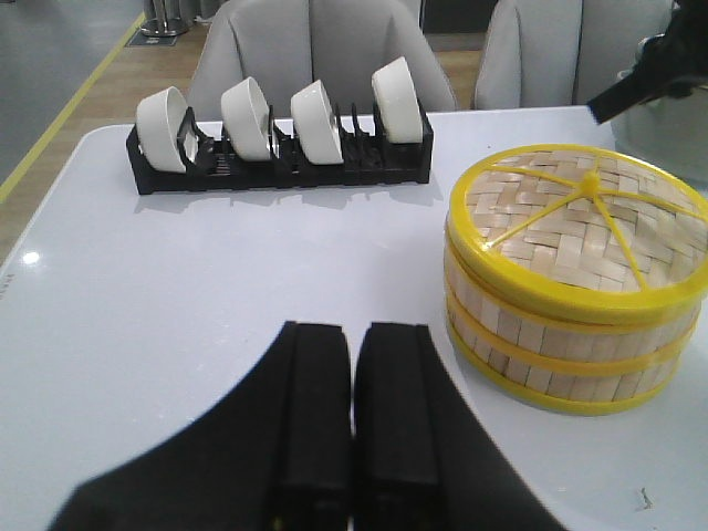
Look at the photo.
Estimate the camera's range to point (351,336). Around 54cm.
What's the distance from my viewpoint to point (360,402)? Around 10cm.
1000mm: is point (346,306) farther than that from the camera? No.
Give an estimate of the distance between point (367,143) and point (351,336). Around 36cm.
